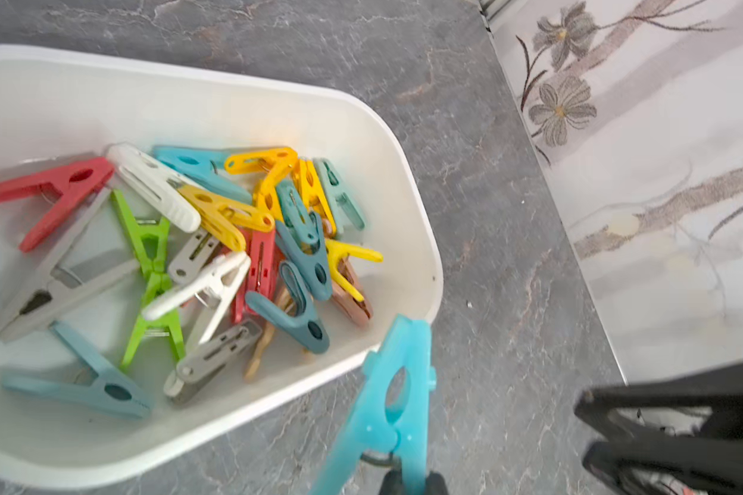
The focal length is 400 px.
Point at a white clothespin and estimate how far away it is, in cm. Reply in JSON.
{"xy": [146, 174], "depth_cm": 21.2}
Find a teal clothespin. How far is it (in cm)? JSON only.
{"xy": [301, 326], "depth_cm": 23.9}
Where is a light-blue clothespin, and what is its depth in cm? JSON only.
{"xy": [114, 395], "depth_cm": 18.9}
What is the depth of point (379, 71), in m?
0.414
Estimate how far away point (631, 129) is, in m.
0.602
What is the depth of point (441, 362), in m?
0.351
